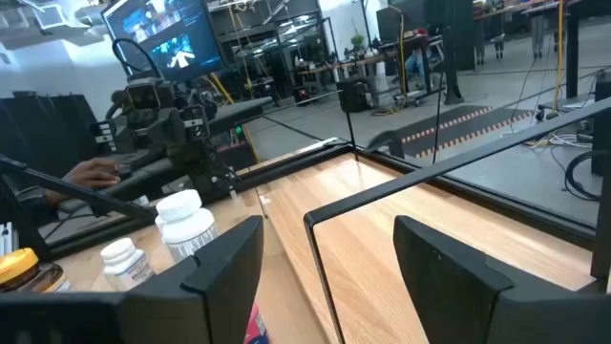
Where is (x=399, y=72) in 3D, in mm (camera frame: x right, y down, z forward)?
(1234, -1298, 3975)

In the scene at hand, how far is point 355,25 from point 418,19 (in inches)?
34.16

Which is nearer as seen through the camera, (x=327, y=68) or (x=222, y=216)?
(x=222, y=216)

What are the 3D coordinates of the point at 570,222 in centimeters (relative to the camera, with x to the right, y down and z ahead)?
(28.4, 5.3, 32.6)

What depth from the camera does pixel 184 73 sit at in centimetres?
110.7

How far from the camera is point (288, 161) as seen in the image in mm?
802

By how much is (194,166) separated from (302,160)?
257 mm

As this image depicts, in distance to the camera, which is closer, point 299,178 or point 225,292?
point 225,292

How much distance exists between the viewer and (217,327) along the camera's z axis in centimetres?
6.4

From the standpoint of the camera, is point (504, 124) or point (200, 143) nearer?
point (200, 143)

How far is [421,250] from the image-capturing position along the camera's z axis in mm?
86

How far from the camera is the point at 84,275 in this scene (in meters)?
0.559

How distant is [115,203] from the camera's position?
68.5 centimetres

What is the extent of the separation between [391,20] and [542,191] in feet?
9.144

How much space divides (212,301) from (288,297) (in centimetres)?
32.9

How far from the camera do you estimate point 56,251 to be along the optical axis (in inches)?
26.13

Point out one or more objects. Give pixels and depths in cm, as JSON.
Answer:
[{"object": "shelf board", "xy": [368, 239], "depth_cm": 35.9}]

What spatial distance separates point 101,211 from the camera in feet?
2.679
